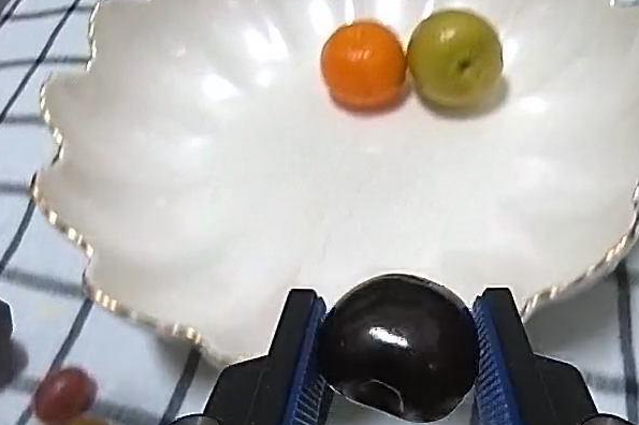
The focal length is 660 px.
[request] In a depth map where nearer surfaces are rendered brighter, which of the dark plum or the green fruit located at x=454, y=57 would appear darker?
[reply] the green fruit
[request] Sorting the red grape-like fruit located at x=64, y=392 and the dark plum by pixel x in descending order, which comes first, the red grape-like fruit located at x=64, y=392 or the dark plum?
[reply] the dark plum
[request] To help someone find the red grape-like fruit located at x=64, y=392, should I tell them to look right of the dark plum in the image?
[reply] no
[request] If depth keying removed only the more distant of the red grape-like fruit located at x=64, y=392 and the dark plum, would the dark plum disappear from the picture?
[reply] no
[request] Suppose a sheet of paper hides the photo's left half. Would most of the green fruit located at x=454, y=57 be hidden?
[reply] no
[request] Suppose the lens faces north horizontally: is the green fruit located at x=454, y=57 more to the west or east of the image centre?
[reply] east
